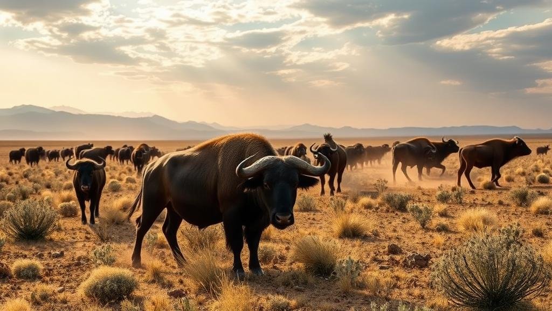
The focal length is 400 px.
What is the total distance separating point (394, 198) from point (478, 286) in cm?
958

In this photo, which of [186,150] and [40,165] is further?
[40,165]

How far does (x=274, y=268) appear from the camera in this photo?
7820 mm

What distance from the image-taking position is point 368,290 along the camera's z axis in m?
6.45

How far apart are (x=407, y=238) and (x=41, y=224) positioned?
9.66 metres

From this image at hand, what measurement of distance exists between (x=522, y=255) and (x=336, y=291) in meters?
2.73

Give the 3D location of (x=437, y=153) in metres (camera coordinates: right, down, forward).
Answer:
(10.75, -0.16, 26.44)

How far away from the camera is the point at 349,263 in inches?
262

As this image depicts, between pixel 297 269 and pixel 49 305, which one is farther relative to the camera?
pixel 297 269

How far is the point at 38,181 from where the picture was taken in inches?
1028

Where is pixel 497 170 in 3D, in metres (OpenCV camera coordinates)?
(11.35, 0.76, 20.31)

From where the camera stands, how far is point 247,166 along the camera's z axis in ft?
22.0

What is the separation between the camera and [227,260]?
826 centimetres

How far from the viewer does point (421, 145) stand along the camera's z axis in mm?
26266

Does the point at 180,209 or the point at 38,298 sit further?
the point at 180,209

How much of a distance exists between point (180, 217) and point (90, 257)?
7.33ft

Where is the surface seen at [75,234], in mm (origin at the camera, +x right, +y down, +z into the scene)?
(-5808, 2275, 11516)

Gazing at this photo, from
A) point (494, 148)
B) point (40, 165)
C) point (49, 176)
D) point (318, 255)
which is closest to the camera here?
point (318, 255)

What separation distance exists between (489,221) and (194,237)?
8140 millimetres

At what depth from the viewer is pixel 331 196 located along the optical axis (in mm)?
18688

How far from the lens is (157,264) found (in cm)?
746

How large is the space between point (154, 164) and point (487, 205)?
1275 cm

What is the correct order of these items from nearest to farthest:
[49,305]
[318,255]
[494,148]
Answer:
[49,305], [318,255], [494,148]
